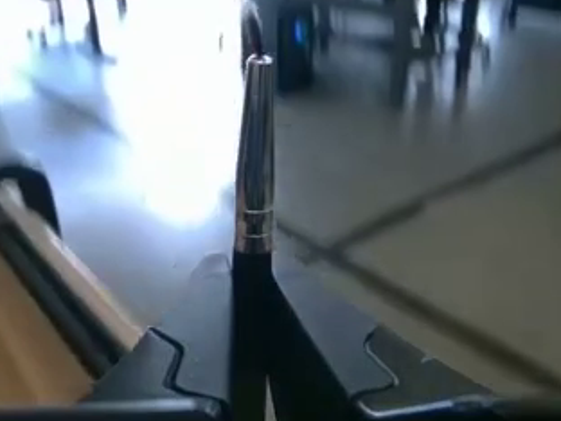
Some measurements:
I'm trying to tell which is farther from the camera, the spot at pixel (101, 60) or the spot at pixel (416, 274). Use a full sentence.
Checking the spot at pixel (101, 60) against the spot at pixel (416, 274), the farther from the camera turns out to be the spot at pixel (101, 60).
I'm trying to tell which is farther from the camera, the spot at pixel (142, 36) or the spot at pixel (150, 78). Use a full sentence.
Checking the spot at pixel (142, 36) against the spot at pixel (150, 78), the farther from the camera turns out to be the spot at pixel (142, 36).
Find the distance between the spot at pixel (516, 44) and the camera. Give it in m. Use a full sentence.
In this image, the depth of the spot at pixel (516, 44) is roughly 4.25 m.
